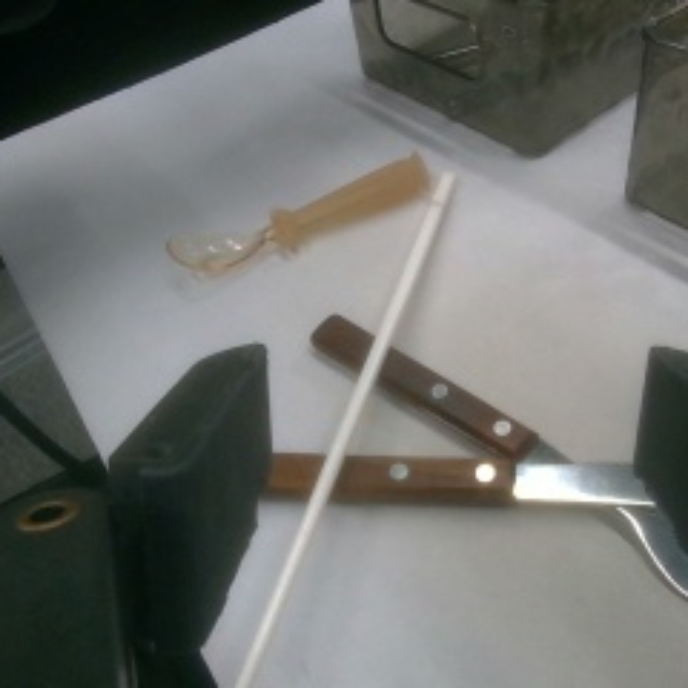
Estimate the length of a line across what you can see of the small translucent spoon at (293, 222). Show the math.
Real span ≈ 12.5 cm
Opposite edges: (177, 263), (427, 177)
Span in pixels = √((427 − 177)² + (263 − 177)²) = 264 px
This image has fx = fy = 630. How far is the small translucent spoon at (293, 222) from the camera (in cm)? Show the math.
Distance from the camera = focal length × real span ÷ span in pixels = 630 × 12.5 ÷ 264 = 29.8 cm
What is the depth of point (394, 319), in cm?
24.4
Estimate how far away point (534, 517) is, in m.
0.196
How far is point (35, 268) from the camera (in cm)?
32.0
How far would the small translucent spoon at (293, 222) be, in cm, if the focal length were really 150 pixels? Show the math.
Distance from the camera = focal length × real span ÷ span in pixels = 150 × 12.5 ÷ 264 = 7.1 cm
